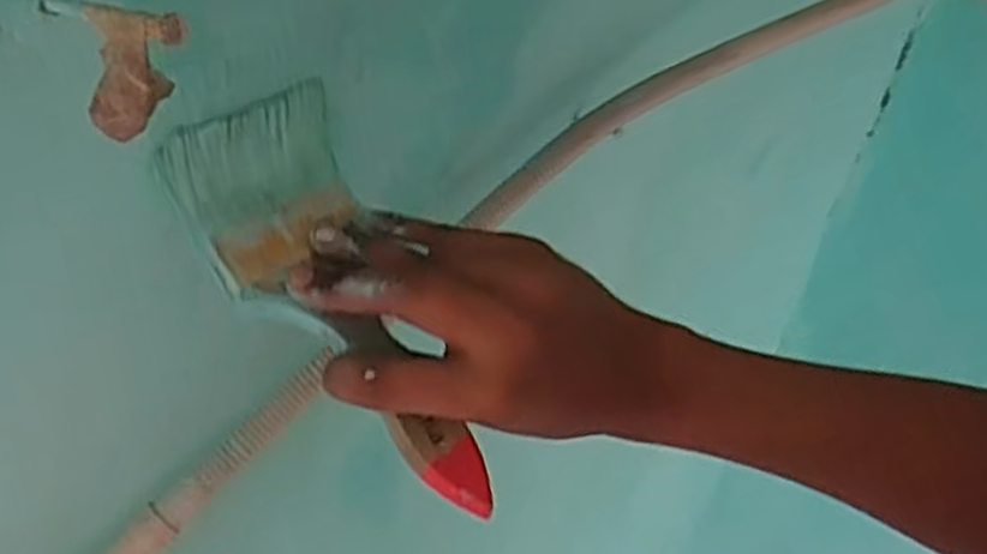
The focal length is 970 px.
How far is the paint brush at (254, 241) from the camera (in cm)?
37.7
